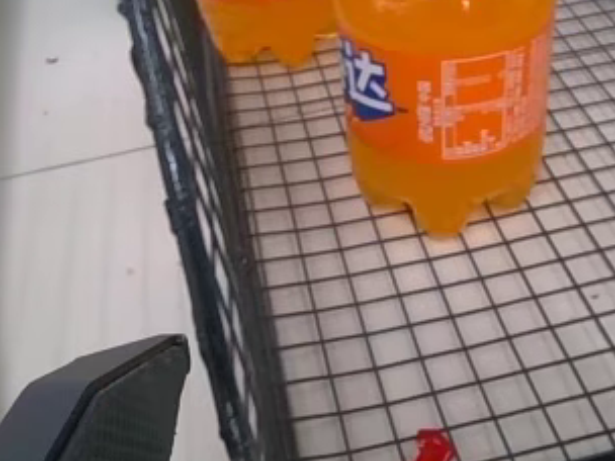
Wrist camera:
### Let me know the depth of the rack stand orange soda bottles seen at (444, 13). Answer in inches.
around 7.8 inches

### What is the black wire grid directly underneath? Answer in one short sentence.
The black wire grid is under the bottles.

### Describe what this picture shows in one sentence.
Plastic bottles of orange drink stand on a black wire mesh rack above a pale floor, with a dark gripper part at the lower left and a small red object at the bottom edge.

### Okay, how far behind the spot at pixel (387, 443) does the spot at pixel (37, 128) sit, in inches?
around 5.1 inches

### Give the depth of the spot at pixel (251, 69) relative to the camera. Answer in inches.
around 13.4 inches

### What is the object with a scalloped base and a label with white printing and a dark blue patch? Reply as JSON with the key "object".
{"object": "bottle of orange soda"}

